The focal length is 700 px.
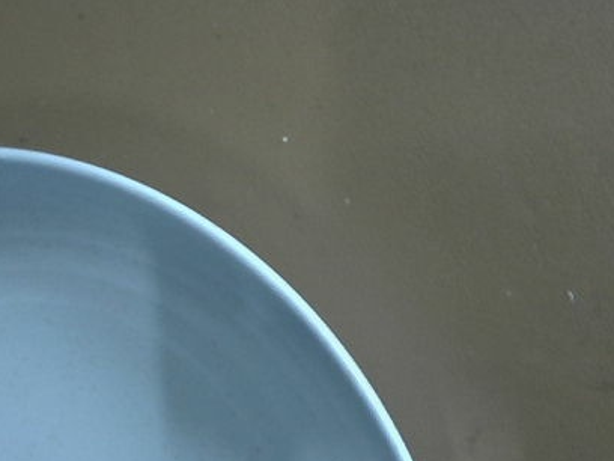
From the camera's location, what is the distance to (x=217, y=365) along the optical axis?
0.173 meters

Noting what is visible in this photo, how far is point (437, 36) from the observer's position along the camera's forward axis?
6.42 inches

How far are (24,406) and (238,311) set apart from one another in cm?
6.9

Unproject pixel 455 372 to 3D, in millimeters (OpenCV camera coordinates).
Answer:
(35, 34, 167)

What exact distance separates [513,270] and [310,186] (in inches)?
2.08

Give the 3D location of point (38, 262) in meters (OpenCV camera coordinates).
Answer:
(-0.069, 0.008, 0.182)

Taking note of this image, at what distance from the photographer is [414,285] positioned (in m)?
0.168

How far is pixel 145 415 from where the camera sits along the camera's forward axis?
18.1cm

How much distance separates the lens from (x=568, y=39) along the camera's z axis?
0.511ft

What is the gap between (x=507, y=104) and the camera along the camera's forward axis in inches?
6.30

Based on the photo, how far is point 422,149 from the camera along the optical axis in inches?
6.52

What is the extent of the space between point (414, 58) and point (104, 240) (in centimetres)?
8.8

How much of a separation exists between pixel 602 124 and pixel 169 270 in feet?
0.351

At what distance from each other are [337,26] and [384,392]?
0.090m

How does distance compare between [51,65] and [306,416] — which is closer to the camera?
[306,416]

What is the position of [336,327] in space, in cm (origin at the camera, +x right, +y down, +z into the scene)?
(0.7, 2.4, 17.4)

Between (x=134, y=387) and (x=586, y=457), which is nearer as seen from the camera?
(x=586, y=457)

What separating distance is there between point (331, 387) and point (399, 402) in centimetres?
2.4

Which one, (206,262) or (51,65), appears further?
(51,65)

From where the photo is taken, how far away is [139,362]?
7.11 inches

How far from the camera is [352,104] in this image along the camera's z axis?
0.555 feet
